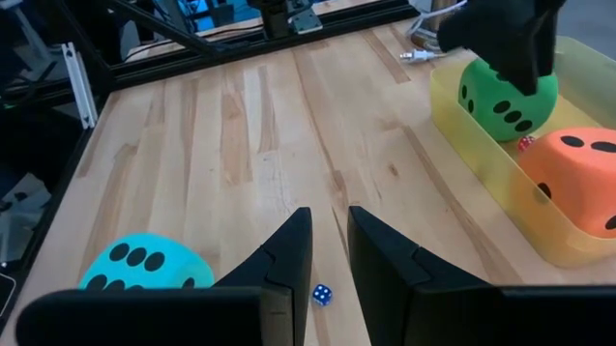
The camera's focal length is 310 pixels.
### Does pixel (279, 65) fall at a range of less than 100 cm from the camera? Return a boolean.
True

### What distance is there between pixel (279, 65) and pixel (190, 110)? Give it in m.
0.182 m.

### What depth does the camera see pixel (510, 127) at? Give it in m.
0.357 m.

